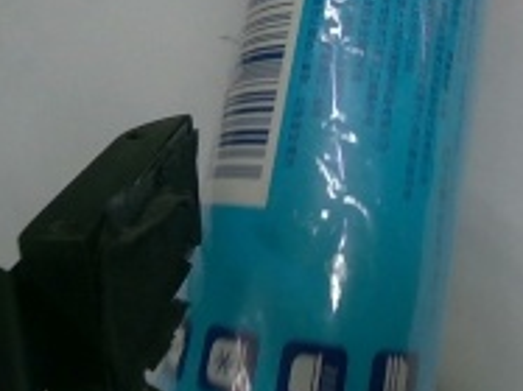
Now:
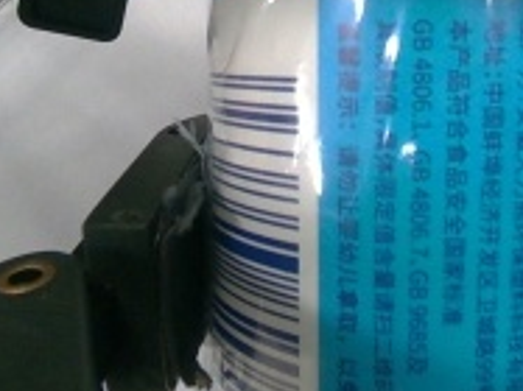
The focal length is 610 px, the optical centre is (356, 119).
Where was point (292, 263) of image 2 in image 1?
moved
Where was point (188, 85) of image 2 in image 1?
out of view
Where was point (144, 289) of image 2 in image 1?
on the gripper
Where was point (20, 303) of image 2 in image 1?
on the gripper
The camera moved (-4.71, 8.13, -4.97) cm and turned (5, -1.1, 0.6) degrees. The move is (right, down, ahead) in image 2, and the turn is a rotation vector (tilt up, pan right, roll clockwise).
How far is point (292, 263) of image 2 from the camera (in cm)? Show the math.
Match in image 1: it moved, so can't triangulate
Estimated depth ≈ 6.3 cm
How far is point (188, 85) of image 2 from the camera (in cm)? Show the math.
Match in image 1: out of view, so can't triangulate
Estimated depth ≈ 22.6 cm
